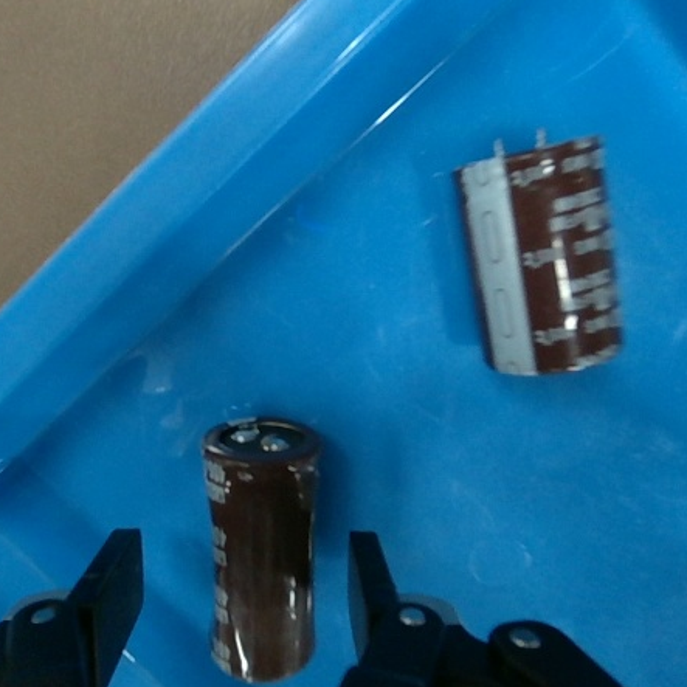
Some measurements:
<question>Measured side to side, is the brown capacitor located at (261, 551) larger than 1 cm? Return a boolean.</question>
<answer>true</answer>
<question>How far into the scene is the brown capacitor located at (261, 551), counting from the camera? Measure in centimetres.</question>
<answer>Depth: 13.9 cm.</answer>
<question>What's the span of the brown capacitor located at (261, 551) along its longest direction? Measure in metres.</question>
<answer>Roughly 0.065 m.</answer>
